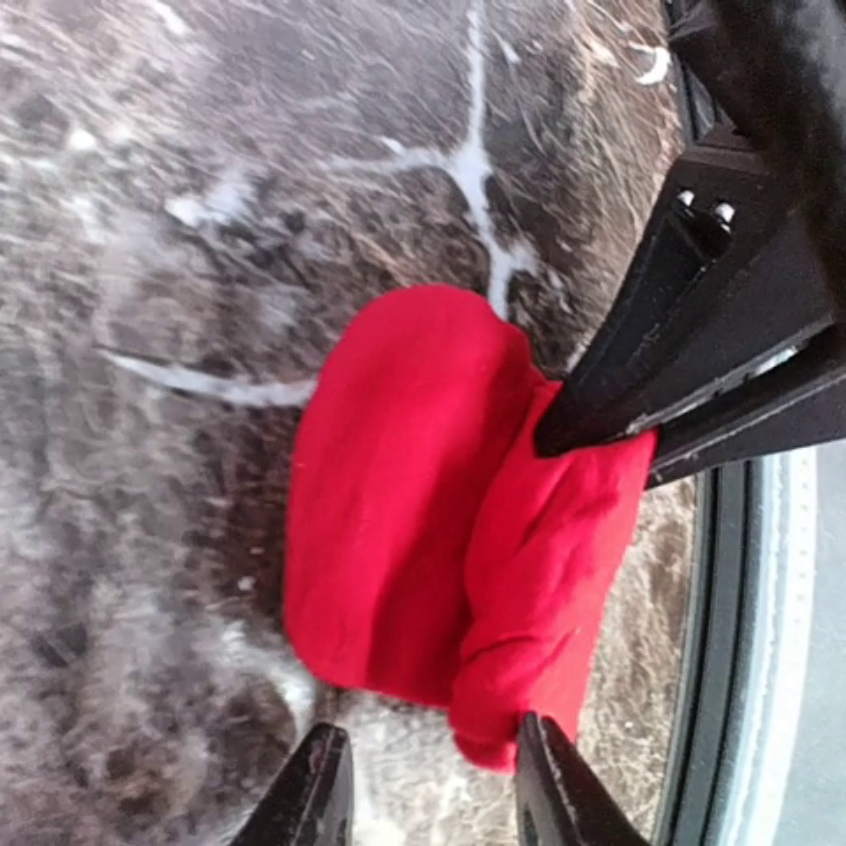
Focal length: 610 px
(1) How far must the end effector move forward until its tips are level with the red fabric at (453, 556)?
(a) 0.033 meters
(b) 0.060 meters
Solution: a
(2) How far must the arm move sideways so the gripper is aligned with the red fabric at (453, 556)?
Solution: 0.004 meters to the right
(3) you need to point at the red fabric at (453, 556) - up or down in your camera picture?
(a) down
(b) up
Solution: b
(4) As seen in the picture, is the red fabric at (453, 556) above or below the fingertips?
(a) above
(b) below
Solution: a
